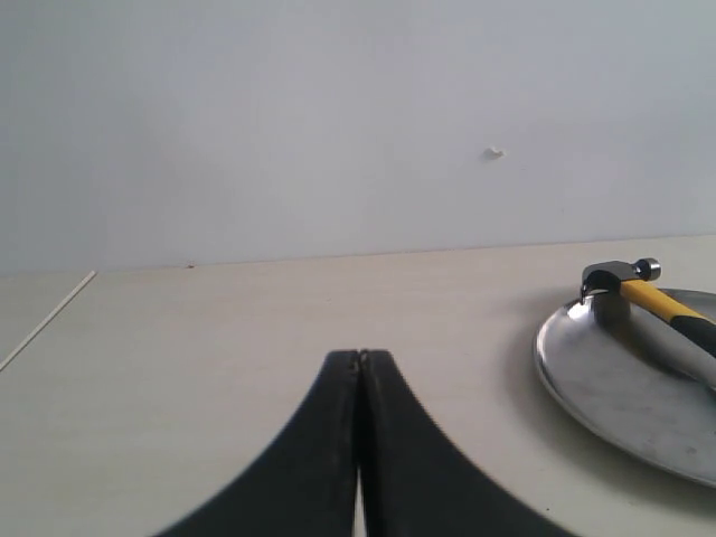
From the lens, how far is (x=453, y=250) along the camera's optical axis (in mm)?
698

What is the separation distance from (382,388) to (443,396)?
0.369 m

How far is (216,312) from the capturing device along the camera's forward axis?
0.601 m

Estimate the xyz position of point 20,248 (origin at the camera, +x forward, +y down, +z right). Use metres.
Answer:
(0.703, 0.006, -0.424)

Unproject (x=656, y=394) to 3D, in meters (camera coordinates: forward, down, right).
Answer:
(0.429, 0.116, 0.232)

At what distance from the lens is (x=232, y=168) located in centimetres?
64.3

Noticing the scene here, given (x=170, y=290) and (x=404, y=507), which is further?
(x=170, y=290)

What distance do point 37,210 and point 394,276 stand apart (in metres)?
0.440

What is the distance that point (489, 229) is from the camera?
680 millimetres

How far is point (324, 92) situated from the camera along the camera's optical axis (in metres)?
0.597

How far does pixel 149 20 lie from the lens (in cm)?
56.3

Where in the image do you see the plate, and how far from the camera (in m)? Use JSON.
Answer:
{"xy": [604, 386], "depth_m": 0.441}

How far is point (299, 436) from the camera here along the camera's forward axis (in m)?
0.081

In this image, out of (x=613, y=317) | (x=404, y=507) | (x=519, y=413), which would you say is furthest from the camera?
(x=613, y=317)

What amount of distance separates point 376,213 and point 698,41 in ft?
1.246

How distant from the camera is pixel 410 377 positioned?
47.1 centimetres

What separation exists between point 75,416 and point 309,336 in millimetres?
210

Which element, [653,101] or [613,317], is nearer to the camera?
[613,317]
